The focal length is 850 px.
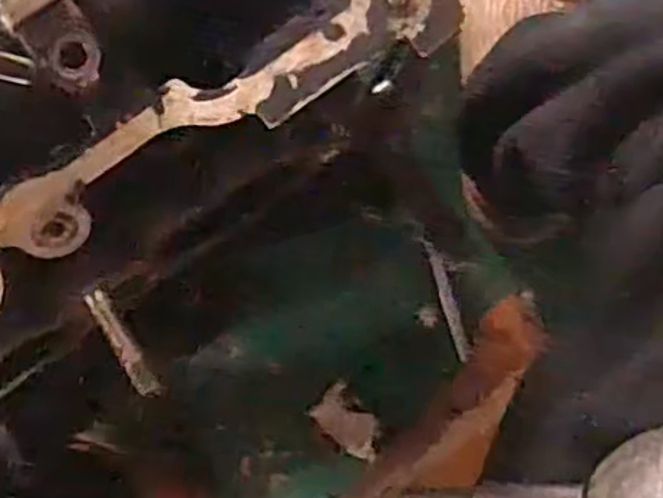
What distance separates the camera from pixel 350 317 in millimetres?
779

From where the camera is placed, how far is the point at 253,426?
79.9cm

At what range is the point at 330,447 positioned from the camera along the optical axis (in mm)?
796

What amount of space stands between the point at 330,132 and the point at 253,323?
7.48 inches

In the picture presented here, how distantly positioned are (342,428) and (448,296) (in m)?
0.158

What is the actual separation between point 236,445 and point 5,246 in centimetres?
59.3

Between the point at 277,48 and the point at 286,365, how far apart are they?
0.596 metres

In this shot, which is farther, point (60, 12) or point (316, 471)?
point (316, 471)

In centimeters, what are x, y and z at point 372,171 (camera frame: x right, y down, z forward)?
(3.7, -6.9, 74.4)

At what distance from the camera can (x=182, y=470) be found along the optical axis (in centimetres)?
78.7

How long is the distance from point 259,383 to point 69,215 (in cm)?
57.4

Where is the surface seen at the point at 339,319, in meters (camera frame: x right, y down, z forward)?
(0.008, 0.062, 0.781)

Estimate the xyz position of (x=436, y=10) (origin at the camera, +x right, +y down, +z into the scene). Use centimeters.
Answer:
(2.8, -6.3, 21.7)

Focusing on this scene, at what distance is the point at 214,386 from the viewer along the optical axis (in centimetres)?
79.2

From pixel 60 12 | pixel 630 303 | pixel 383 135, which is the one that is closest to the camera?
pixel 60 12

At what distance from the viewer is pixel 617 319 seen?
1.065ft

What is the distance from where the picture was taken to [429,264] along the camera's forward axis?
0.744 metres

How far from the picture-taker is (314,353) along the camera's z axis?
2.591ft

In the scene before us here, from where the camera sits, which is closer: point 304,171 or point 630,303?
point 630,303

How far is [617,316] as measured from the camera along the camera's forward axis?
0.325 metres

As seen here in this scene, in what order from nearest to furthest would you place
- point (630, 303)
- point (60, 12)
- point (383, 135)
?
point (60, 12)
point (630, 303)
point (383, 135)

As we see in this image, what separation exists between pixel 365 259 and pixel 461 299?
0.301 ft

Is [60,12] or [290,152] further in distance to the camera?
[290,152]
